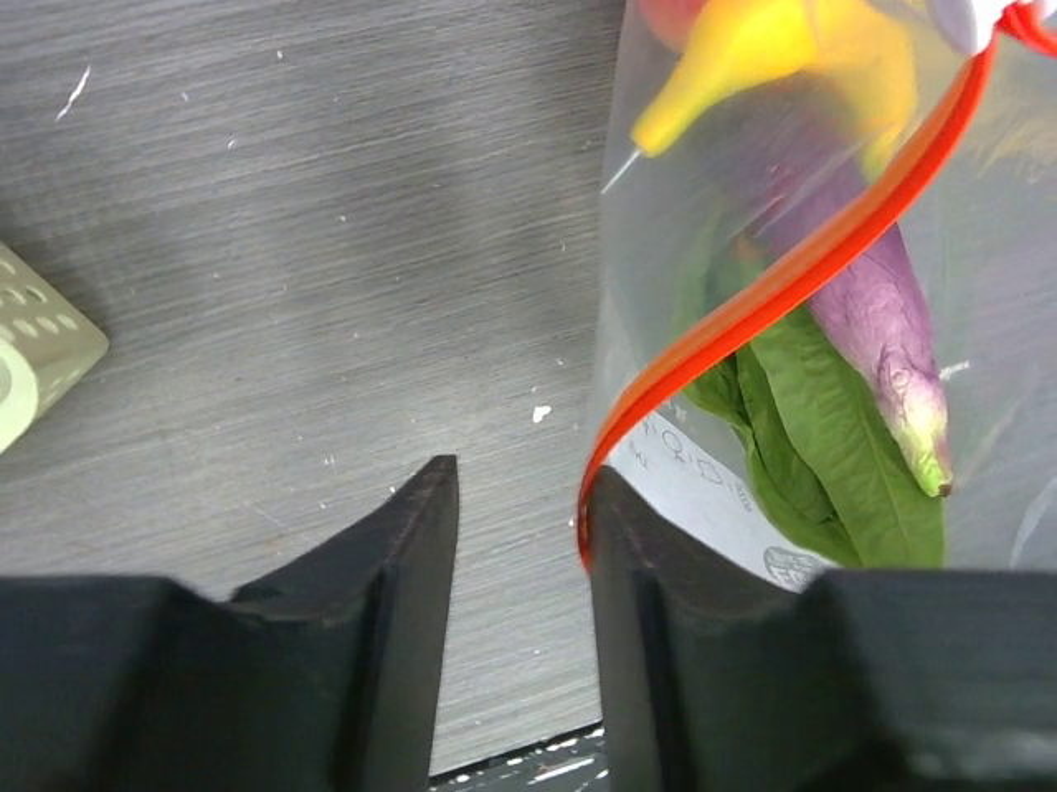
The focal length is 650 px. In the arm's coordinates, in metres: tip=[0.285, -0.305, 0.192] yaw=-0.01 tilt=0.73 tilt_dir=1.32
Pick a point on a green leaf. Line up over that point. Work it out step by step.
Green leaf: at (831, 419)
Going straight down, the gripper lands at: (448, 373)
Gap right in the picture ≈ 0.110 m
Gap up in the picture ≈ 0.001 m
Picture right, in the arm's axes = (cos(yaw), sin(yaw)) = (cos(-0.01), sin(-0.01)) = (1.000, -0.010)
Picture up, in the arm's axes = (-sin(yaw), cos(yaw)) = (0.010, 1.000)
Move = gap right · picture right + gap up · picture up = 0.110 · (1.000, -0.010) + 0.001 · (0.010, 1.000) = (0.110, 0.000) m
Goal = tip + move = (0.285, -0.305) + (0.110, 0.000) = (0.395, -0.305) m
Length of the move = √(0.110² + 0.000²) = 0.110 m
Lined up before moving (within 0.02 m)? 0.110 ≥ 0.02, so no
